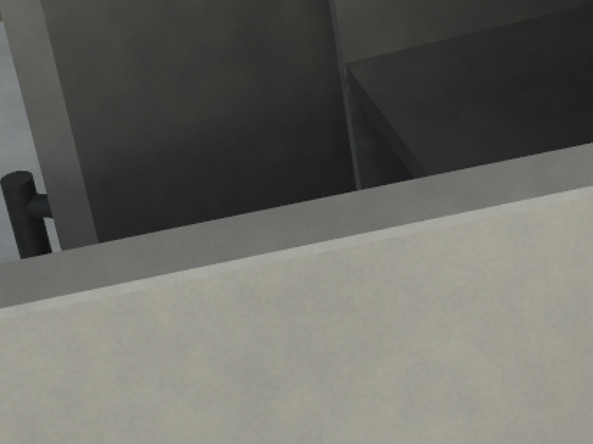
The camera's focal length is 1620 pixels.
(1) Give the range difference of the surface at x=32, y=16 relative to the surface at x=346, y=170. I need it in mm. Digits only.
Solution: -245
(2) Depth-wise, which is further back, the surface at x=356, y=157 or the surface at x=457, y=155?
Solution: surface at x=356, y=157
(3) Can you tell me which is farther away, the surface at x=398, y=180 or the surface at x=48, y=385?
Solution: surface at x=398, y=180
